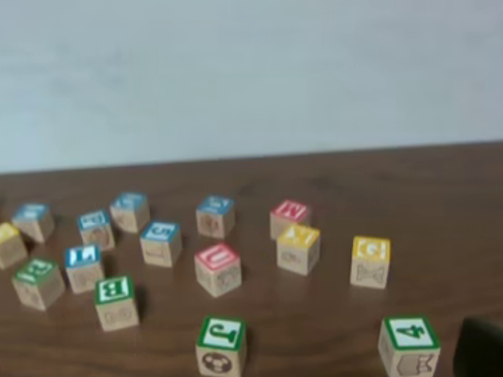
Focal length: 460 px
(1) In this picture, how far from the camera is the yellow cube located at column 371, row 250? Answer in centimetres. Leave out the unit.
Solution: 38.4
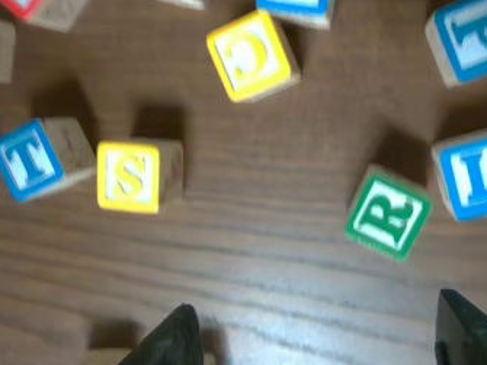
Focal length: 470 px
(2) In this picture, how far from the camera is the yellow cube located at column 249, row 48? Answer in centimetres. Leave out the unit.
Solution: 19.9
